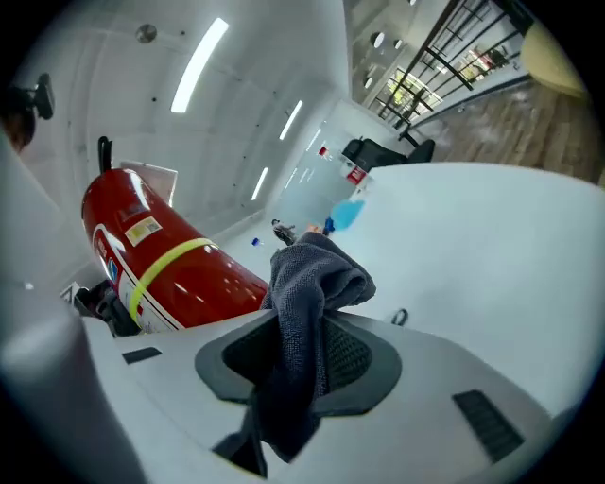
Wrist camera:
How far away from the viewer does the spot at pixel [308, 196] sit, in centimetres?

Somewhere near 519 cm.

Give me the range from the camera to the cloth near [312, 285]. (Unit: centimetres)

I'd estimate 9 cm.

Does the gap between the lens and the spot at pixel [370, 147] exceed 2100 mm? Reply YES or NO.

NO

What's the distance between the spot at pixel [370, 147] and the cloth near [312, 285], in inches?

Approximately 72 in.

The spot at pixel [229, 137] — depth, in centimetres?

It's about 303 cm away.

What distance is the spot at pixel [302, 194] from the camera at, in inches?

206 in from the camera.

